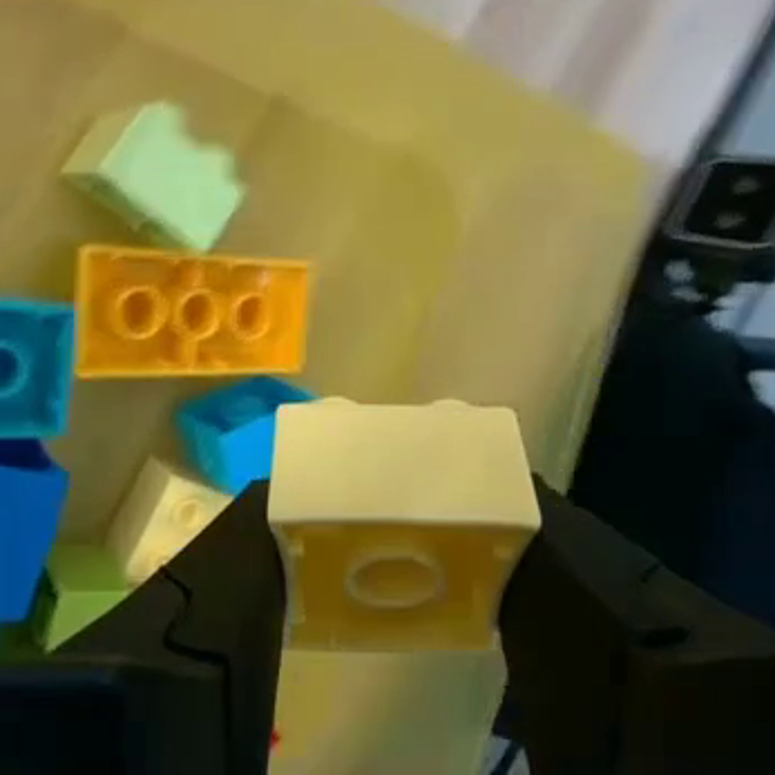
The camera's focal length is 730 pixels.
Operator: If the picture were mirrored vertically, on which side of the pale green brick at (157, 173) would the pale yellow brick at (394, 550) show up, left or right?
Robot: Right
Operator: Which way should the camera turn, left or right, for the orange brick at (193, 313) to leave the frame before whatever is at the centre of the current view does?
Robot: Right
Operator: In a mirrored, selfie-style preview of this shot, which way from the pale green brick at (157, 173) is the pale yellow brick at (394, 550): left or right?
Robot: Left
